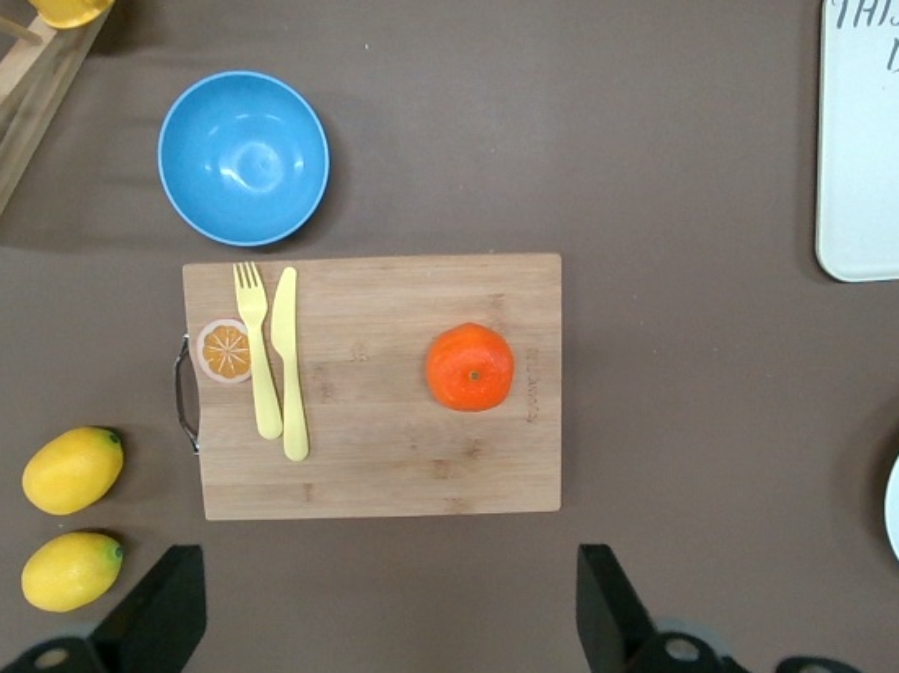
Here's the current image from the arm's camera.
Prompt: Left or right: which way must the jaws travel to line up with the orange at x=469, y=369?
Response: Right.

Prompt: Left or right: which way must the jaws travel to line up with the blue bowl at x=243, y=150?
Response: Left.

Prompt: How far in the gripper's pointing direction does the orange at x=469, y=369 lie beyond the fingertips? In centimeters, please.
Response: 33.7 centimeters.

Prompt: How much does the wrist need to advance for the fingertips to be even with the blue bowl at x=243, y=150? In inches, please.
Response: 15.0 inches.

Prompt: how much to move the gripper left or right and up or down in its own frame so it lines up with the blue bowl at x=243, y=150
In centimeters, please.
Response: Left 14.9 centimeters, up 17.2 centimeters.

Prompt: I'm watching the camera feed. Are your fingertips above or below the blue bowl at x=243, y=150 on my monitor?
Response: Below.

